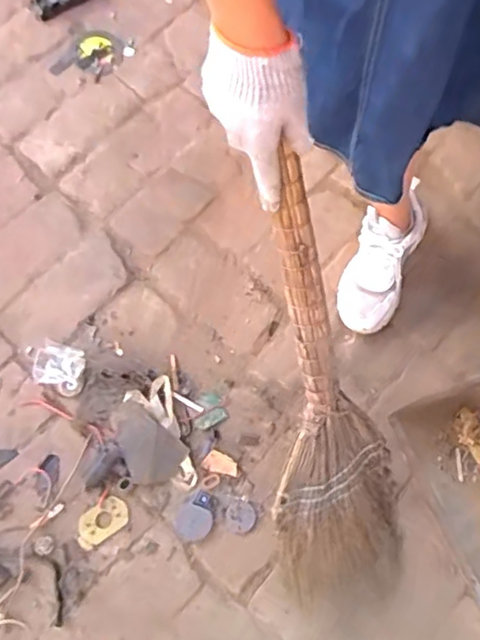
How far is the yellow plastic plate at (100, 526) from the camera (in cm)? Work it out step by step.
Opposite edges: (76, 538), (126, 504)
True size ≈ 9.1 cm
Size in the image = sqrt((126 - 76)^2 + (538 - 504)^2) = 60 px
Focal length ≈ 610 px
Depth = focal length * true size / size in the image = 610 * 9.1 / 60 = 92.5 cm
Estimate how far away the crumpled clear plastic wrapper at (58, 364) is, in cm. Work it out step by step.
Opposite edges: (64, 344), (64, 396)
True size ≈ 8.3 cm
Size in the image = 396 - 344 = 52 px
Depth = focal length * true size / size in the image = 610 * 8.3 / 52 = 97.4 cm
